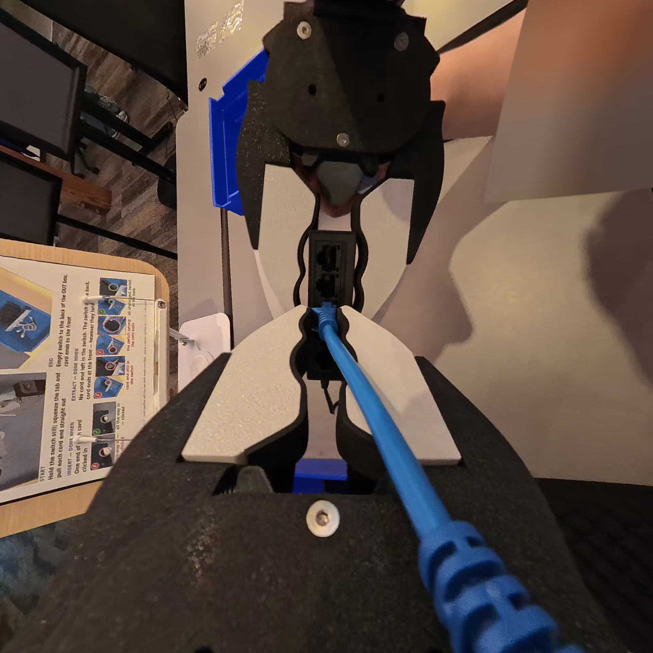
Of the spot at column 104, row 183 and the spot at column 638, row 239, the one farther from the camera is the spot at column 104, row 183.
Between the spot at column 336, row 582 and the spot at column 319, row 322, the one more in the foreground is the spot at column 336, row 582.
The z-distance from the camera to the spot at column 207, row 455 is 6.3 cm.
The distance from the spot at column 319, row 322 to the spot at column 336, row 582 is 9.5 cm.
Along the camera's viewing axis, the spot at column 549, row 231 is 29.8 cm out.
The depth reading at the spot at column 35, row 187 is 81.3 cm.
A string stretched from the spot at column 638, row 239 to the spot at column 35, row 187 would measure 132.7 cm.
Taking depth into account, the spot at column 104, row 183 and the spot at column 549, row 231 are 368.6 cm apart.
